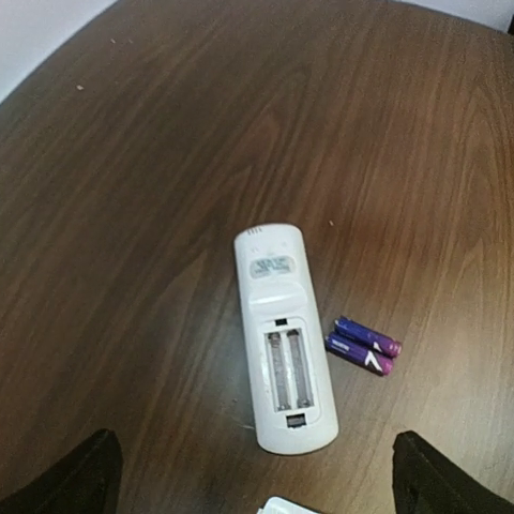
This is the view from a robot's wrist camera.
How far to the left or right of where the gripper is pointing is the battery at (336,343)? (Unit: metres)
0.048 m right.
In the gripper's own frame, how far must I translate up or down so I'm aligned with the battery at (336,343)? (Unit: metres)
0.038 m down.
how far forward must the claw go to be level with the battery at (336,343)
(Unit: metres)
0.106 m.
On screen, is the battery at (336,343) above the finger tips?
Yes.
